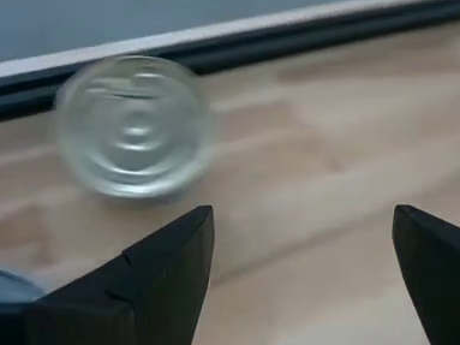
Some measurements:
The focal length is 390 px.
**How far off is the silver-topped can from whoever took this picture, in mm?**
215

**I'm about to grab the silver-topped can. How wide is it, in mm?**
83

